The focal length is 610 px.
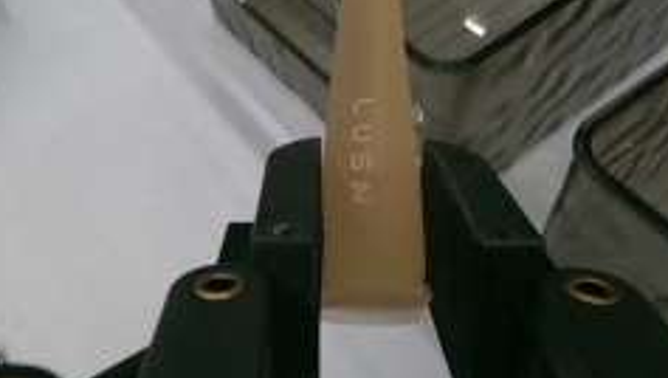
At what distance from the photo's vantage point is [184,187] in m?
0.23

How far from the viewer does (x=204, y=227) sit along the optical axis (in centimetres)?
22.0

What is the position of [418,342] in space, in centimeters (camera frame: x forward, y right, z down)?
(19.2, 2.6, 4.7)

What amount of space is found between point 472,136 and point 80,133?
0.16 meters

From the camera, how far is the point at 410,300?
0.09 m

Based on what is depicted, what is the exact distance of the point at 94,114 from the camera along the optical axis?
0.834 ft

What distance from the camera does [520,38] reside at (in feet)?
0.52

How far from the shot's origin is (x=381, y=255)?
0.09 meters

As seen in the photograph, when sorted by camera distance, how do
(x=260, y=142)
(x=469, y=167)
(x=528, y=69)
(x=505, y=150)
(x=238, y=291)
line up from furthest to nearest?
(x=260, y=142) > (x=505, y=150) > (x=528, y=69) > (x=469, y=167) > (x=238, y=291)

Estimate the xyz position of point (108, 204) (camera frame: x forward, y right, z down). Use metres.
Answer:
(0.229, -0.085, 0.006)

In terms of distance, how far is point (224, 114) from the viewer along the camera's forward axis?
24.8 cm

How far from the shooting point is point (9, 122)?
0.841 feet

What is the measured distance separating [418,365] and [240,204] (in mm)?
84

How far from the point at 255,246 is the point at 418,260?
0.088 ft

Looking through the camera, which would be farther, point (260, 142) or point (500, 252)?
point (260, 142)

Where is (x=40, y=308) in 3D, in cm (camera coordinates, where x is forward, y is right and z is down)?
(20.8, -10.1, 4.1)

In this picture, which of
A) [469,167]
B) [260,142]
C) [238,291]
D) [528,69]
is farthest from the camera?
[260,142]

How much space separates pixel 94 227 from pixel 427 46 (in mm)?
153

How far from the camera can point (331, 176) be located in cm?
9.5

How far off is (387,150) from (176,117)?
6.78 inches

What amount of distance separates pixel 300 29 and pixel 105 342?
0.13 metres

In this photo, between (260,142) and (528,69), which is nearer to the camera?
(528,69)

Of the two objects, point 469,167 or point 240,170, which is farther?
point 240,170
